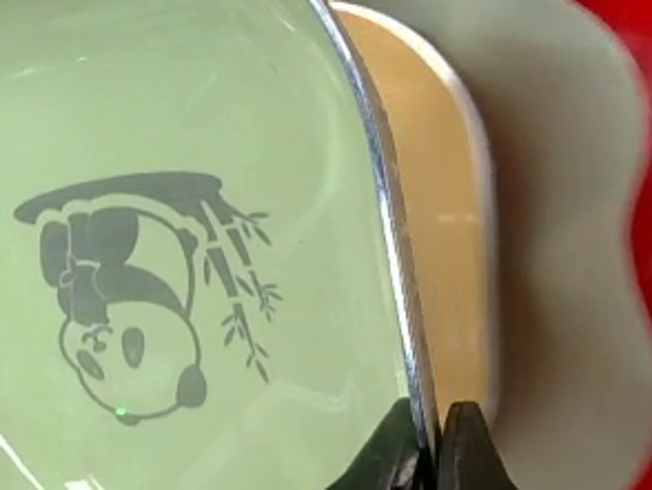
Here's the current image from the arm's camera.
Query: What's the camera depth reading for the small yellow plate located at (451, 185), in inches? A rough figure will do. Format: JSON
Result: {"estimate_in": 8}
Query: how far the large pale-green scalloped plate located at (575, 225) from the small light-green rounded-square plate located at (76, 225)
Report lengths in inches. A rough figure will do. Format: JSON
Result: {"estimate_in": 4}
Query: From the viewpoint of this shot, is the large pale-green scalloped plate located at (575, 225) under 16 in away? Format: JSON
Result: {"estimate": true}
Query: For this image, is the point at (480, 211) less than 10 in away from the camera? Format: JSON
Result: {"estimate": true}
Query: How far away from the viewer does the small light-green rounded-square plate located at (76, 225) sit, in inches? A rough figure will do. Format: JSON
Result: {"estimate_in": 8}
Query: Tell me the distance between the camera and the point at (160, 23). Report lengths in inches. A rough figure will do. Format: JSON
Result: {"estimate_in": 7}
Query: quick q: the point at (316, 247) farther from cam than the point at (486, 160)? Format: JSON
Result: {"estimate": false}
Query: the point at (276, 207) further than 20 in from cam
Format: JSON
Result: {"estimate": false}
